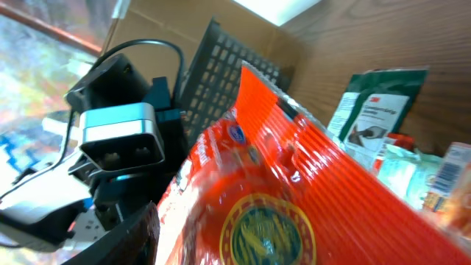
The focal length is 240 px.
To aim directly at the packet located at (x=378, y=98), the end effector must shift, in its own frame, down.
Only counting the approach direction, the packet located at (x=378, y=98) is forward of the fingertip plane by 27.4 cm.
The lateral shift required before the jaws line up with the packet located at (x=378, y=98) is 21.6 cm to the right.
